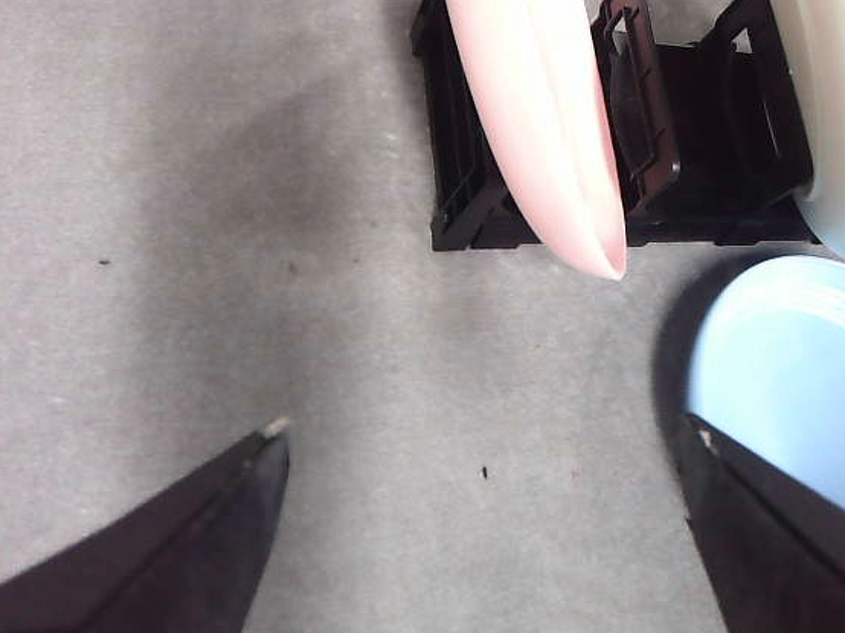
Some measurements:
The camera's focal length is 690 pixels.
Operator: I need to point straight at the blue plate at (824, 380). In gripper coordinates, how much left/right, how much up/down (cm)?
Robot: Right by 18.2 cm, down by 11.5 cm
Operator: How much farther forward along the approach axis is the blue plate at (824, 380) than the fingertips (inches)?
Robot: 8.9 in
